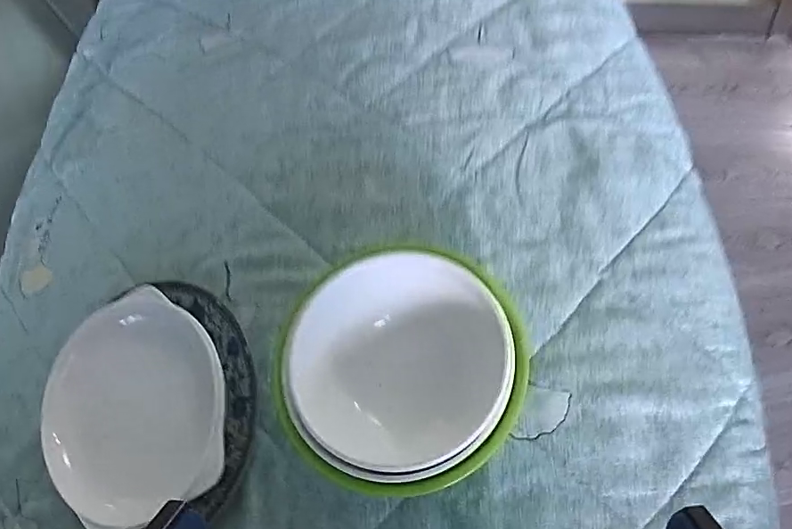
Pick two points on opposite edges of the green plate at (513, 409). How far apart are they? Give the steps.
Actual size ≈ 11.6 cm
Edge pixels: (397, 495), (407, 248)
Size in the image = sqrt((407 - 397)^2 + (495 - 248)^2) = 247 px
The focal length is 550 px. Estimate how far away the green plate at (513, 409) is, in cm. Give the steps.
Distance from the camera = focal length * actual size / size in the image = 550 * 11.6 / 247 = 25.8 cm
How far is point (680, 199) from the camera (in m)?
0.317
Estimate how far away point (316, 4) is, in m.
0.432
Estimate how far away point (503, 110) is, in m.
0.358
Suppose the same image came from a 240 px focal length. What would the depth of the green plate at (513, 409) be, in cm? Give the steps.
Distance from the camera = focal length * actual size / size in the image = 240 * 11.6 / 247 = 11.3 cm
